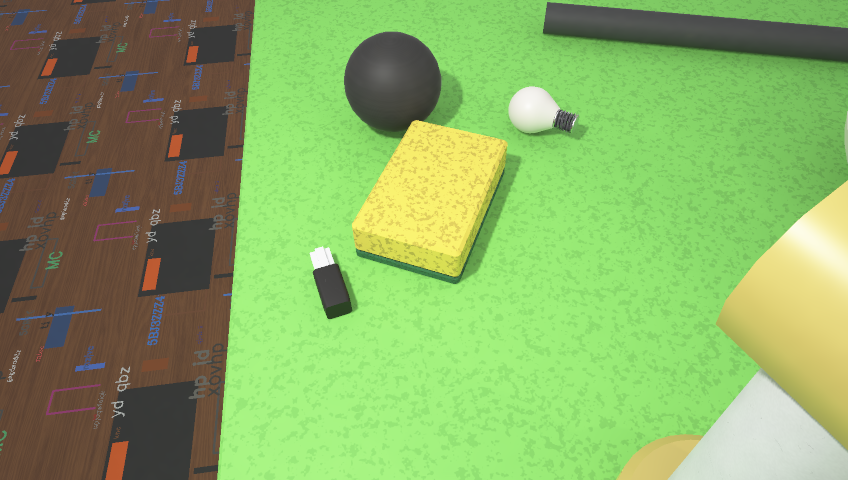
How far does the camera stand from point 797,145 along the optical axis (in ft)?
1.39

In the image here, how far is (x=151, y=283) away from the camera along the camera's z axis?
3.870 feet

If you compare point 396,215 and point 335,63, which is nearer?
point 396,215

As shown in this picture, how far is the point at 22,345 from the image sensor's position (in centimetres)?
109.7

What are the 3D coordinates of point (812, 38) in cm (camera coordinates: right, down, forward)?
(29.6, -15.3, 47.0)

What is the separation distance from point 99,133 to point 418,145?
133.6 cm

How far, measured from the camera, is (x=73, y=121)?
1496mm

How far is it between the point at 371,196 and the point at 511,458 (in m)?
0.16

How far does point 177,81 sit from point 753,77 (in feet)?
4.78

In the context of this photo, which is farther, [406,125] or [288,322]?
[406,125]

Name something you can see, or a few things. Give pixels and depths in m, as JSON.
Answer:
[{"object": "plug", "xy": [330, 284], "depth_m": 0.341}, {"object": "sponge", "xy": [431, 201], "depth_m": 0.358}]

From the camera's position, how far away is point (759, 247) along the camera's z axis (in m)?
0.37

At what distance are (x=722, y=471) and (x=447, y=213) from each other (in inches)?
7.97

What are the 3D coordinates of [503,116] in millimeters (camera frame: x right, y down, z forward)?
(58, -90, 451)

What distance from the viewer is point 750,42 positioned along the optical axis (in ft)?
1.57

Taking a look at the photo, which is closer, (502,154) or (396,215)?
(396,215)

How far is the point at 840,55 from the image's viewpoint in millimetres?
473

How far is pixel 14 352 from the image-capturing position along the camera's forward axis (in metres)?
1.09
